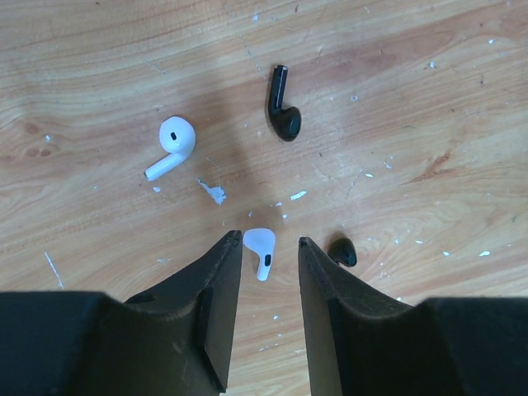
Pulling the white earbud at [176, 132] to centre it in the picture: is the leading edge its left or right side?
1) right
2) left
1)
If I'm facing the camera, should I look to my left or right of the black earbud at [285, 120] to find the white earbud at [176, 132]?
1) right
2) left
1)
